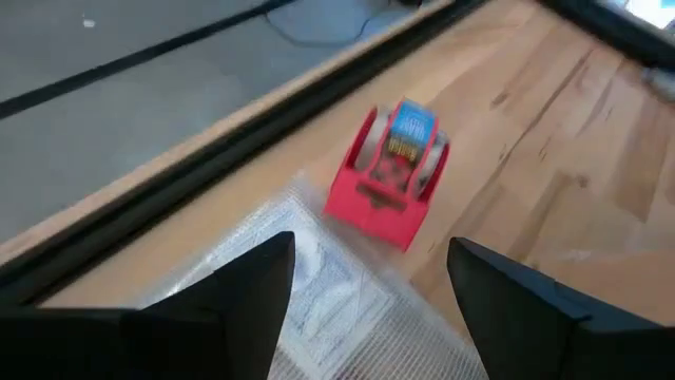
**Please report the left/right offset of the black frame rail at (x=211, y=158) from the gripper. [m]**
Estimate: 0.099 m to the left.

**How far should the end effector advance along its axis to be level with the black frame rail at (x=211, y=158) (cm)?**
12.9 cm forward.

